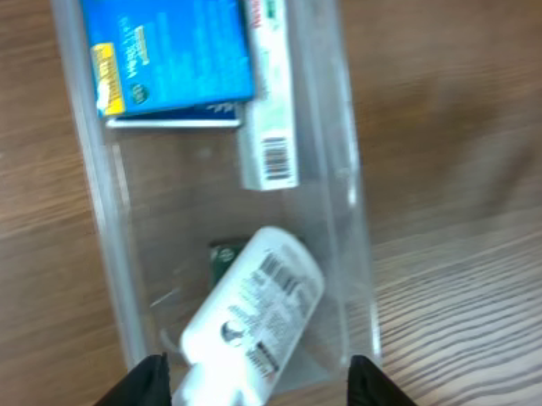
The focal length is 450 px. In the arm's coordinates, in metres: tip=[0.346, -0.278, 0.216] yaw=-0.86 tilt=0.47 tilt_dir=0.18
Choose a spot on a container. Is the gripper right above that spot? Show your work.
Container: at (175, 204)
Where the gripper would land: (180, 248)
Gap right in the image ≈ -0.004 m
Gap up in the image ≈ 0.030 m
Image right, in the arm's axes = (cos(yaw), sin(yaw)) = (cos(-0.86), sin(-0.86)) = (0.652, -0.758)
Image up, in the arm's axes = (-sin(yaw), cos(yaw)) = (0.758, 0.652)
Move = gap right × image right + gap up × image up = -0.004 × (0.652, -0.758) + 0.030 × (0.758, 0.652) = (0.020, 0.023) m
Goal = tip + move = (0.346, -0.278) + (0.020, 0.023) = (0.366, -0.255) m
Length of the move = √(0.020² + 0.023²) = 0.030 m
Lined up (within 0.02 m)? 0.030 ≥ 0.02, so no
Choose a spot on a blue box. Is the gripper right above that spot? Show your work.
Blue box: at (164, 21)
Where the gripper would land: (180, 248)
Gap right in the image ≈ -0.015 m
Gap up in the image ≈ 0.125 m
Image right, in the arm's axes = (cos(yaw), sin(yaw)) = (cos(-0.86), sin(-0.86)) = (0.652, -0.758)
Image up, in the arm's axes = (-sin(yaw), cos(yaw)) = (0.758, 0.652)
Move = gap right × image right + gap up × image up = -0.015 × (0.652, -0.758) + 0.125 × (0.758, 0.652) = (0.085, 0.093) m
Goal = tip + move = (0.346, -0.278) + (0.085, 0.093) = (0.431, -0.185) m
Length of the move = √(0.085² + 0.093²) = 0.126 m
Lined up (within 0.02 m)? 0.126 ≥ 0.02, so no
